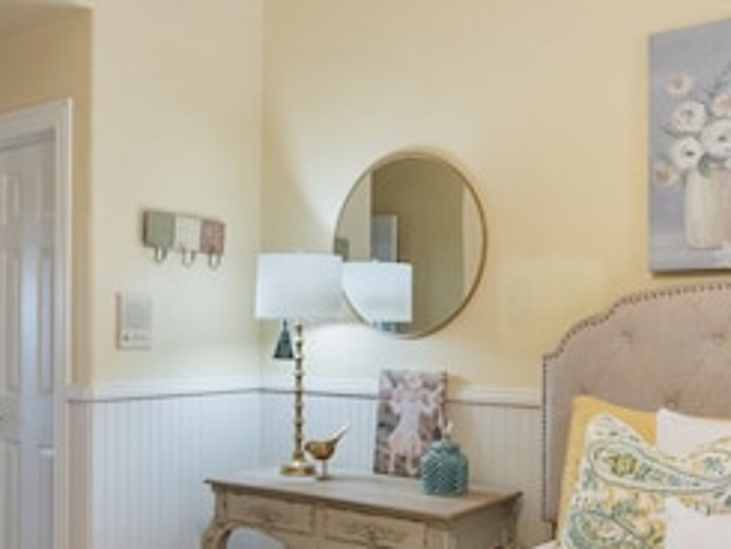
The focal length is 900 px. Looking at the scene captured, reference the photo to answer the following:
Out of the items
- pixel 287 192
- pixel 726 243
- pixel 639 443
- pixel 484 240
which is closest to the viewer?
pixel 639 443

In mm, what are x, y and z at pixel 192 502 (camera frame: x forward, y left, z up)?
(3496, 666, -897)

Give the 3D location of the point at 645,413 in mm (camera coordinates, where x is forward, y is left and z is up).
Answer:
(2467, -794, -395)

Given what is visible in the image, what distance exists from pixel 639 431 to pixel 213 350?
1.82 meters

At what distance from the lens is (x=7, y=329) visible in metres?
3.68

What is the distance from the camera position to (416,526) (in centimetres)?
267

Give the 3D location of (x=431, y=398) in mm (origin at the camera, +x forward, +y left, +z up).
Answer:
(3148, -238, -444)

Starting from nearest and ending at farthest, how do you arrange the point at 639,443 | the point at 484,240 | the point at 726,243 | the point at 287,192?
the point at 639,443
the point at 726,243
the point at 484,240
the point at 287,192

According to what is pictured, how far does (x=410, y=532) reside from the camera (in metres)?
2.68

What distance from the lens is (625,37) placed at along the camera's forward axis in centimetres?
283

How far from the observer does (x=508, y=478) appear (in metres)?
2.99

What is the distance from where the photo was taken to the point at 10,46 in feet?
11.5

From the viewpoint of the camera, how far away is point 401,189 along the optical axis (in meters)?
3.33

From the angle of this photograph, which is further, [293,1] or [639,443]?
[293,1]

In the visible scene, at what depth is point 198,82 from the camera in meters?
3.55

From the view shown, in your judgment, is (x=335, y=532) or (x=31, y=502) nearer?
(x=335, y=532)

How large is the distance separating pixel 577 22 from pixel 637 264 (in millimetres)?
818

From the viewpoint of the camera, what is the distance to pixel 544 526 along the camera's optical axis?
2.92 metres

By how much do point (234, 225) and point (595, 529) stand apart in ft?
6.97

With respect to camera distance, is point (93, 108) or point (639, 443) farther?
point (93, 108)

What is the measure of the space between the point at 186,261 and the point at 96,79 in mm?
724

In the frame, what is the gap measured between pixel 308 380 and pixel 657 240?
1519mm

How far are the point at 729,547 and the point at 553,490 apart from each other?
1066 mm
